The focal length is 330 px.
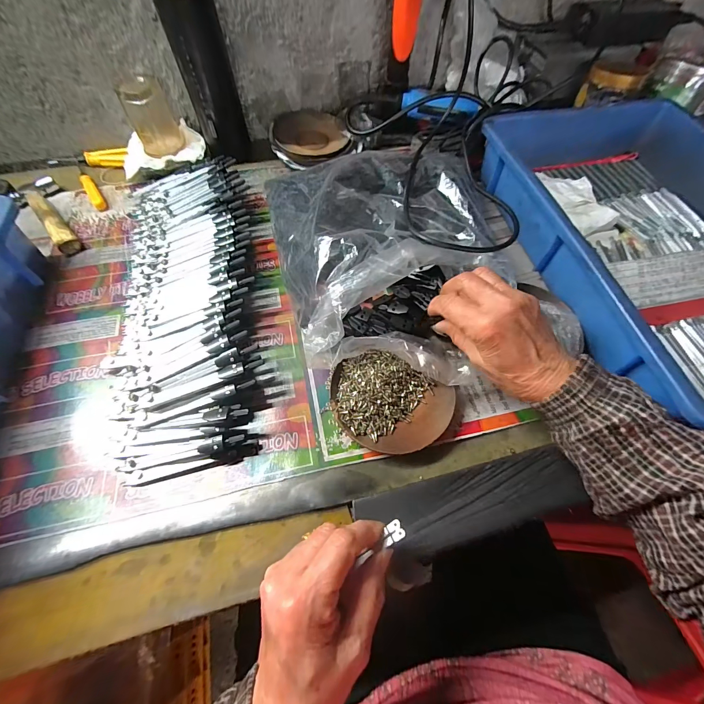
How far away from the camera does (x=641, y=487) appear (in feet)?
0.736

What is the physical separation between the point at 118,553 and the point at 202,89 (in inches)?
20.64

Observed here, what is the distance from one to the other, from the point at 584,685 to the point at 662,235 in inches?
20.24

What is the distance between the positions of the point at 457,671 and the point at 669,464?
0.262 m

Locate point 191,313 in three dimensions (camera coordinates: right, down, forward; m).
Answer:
(-0.161, -0.038, 0.328)

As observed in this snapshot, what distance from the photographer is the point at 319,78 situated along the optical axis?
0.498m

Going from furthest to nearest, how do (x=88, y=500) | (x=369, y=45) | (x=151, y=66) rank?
1. (x=369, y=45)
2. (x=151, y=66)
3. (x=88, y=500)

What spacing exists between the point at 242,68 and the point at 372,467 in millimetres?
565

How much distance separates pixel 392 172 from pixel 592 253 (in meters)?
0.240

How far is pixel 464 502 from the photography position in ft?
0.898

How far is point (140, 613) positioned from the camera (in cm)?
24.2

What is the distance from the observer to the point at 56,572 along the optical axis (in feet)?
0.824

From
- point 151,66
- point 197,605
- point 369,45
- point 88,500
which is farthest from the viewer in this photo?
point 369,45

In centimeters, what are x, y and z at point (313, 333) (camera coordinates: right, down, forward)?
(-3.5, -1.7, 30.2)

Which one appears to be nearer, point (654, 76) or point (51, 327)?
point (51, 327)

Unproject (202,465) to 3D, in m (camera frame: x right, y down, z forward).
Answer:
(-0.133, 0.101, 0.289)

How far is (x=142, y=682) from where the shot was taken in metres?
0.487

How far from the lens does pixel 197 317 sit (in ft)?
1.065

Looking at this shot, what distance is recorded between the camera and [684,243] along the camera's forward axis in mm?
415

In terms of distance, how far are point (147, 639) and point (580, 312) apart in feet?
2.517

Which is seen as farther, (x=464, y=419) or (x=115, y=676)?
(x=115, y=676)

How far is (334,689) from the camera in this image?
0.176m

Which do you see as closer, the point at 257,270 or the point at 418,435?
the point at 418,435
